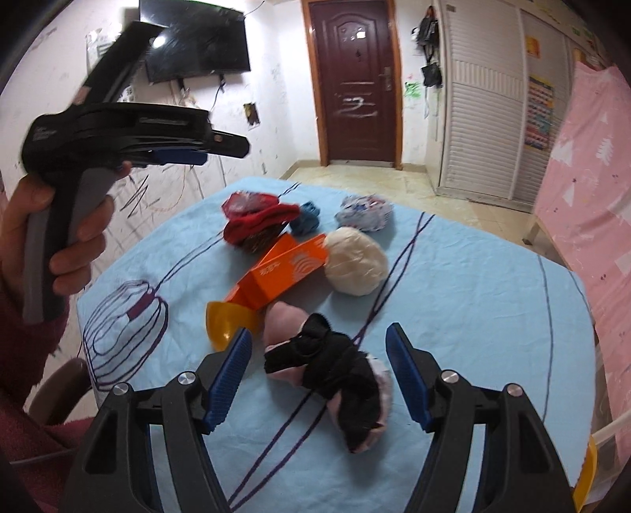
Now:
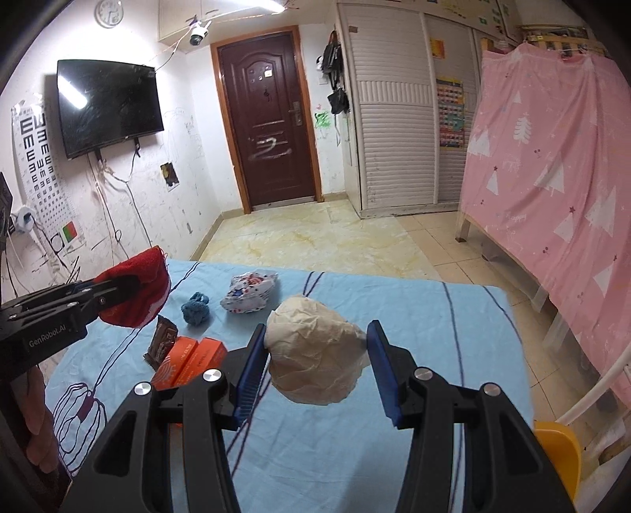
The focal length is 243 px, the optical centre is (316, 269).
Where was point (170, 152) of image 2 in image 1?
[254, 93]
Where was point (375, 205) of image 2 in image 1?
[453, 184]
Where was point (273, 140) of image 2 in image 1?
[360, 100]
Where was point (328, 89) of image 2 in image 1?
[422, 61]
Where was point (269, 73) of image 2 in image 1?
[362, 35]
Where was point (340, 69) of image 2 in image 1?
[436, 44]
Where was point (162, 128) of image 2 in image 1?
[249, 70]
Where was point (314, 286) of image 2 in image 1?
[427, 223]
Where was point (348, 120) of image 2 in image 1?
[439, 95]
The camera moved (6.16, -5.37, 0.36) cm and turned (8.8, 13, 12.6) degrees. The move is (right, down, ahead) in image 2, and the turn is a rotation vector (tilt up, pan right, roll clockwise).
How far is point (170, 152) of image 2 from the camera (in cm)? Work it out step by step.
Match in image 1: (254, 93)
Lens distortion: too large to triangulate
Depth: about 151.7 cm
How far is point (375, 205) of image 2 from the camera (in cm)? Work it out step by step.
Match in image 1: (453, 184)
Lens distortion: too large to triangulate
Depth: about 210.0 cm
